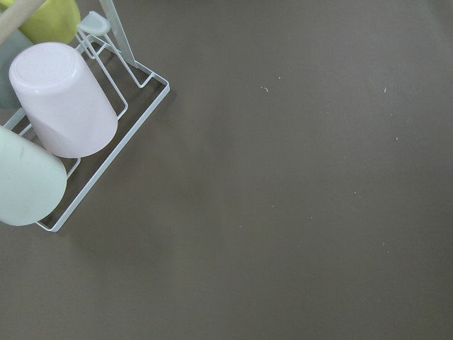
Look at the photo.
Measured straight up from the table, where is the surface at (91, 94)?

13.5 centimeters.

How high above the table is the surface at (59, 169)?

9.3 centimeters.

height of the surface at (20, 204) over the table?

11.1 centimeters.

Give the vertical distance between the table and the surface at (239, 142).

0.0 centimeters.

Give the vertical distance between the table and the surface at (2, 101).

9.2 centimeters.

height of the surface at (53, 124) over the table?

12.8 centimeters.

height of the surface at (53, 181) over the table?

9.9 centimeters.

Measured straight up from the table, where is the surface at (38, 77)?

16.0 centimeters.

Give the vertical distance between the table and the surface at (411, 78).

0.0 centimeters.

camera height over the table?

39.2 centimeters.

